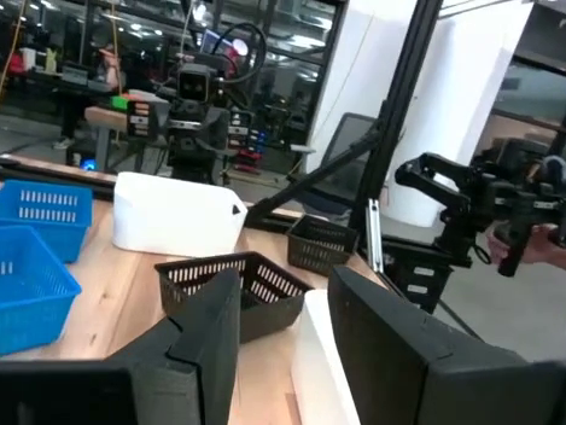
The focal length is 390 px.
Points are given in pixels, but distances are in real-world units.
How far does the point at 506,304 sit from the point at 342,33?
2.947 metres

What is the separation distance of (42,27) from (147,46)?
1.010 metres

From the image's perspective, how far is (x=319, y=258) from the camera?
0.647m

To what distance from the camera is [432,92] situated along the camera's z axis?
4338 millimetres

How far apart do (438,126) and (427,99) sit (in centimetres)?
31.3

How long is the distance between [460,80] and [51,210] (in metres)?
4.466

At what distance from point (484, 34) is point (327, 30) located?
154.8cm

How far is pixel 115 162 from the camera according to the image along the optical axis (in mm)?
2561

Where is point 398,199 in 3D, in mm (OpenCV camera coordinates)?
(1387, -151, 4884)

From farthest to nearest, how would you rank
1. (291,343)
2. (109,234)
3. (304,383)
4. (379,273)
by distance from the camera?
(379,273) → (109,234) → (291,343) → (304,383)

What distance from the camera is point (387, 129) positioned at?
788 millimetres

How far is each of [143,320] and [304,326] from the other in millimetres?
171

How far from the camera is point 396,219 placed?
492.8 cm

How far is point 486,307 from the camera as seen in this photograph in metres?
3.245

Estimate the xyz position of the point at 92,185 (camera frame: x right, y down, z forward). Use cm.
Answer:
(-37.7, -5.4, 73.9)

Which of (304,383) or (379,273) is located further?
(379,273)

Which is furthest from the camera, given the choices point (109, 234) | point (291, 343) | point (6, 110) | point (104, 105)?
point (6, 110)

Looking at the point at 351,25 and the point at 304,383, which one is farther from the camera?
the point at 351,25

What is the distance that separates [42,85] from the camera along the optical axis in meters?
3.669

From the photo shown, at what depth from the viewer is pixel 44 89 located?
13.400 ft

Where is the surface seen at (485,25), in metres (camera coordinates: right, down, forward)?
(2.004, -1.856, 4.074)

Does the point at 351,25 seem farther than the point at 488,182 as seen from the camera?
Yes

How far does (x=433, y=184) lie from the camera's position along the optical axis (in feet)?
2.782
